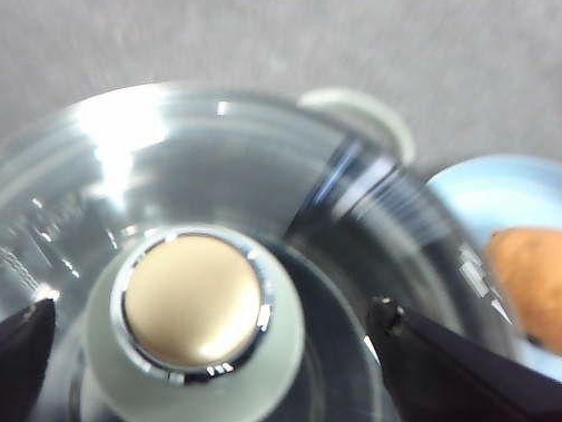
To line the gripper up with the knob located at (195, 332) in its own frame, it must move 0.8cm down.
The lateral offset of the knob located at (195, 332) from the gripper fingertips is 0.5cm to the left.
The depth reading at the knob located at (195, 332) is 13.8cm.
